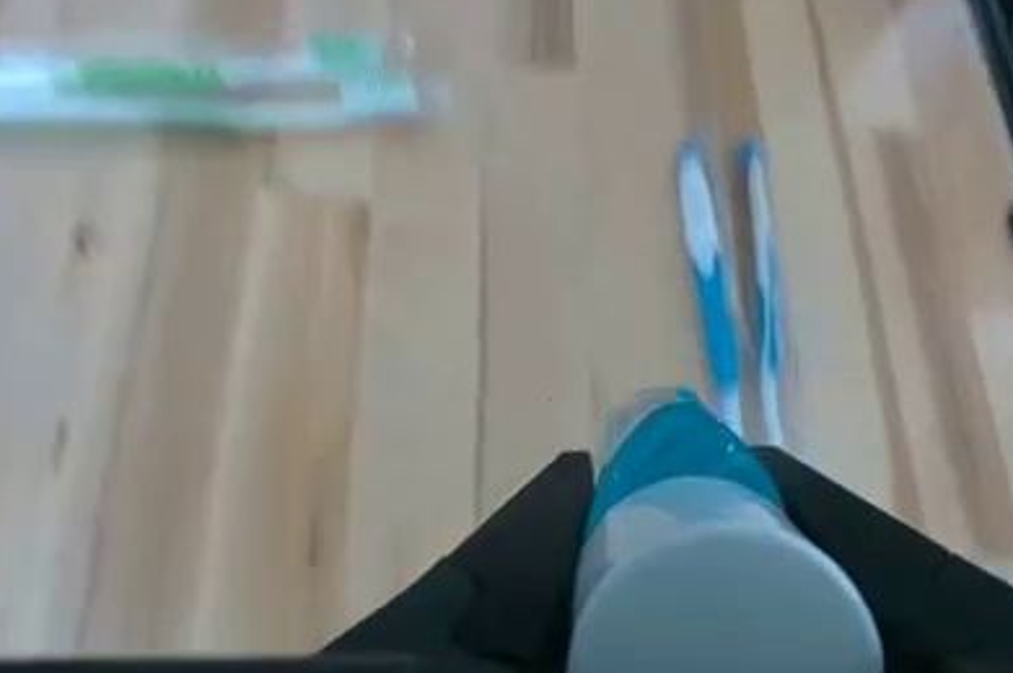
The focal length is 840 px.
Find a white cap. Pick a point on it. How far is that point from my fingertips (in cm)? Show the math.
Where the fingertips would meet: pixel (676, 483), depth ≈ 11.0 cm
White cap: pixel (724, 640), depth ≈ 6.1 cm
Ahead = object depth − fingertip depth = 6.1 − 11.0 = -4.9 cm
Right of the fingertips ≈ -0.1 cm
Down from the fingertips ≈ 0.3 cm
Total distance = √(ahead² + right² + down²) = √((-4.9)² + (-0.1)² + 0.3²) = 4.9 cm
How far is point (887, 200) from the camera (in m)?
0.401
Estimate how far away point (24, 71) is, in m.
0.321
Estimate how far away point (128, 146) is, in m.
0.327
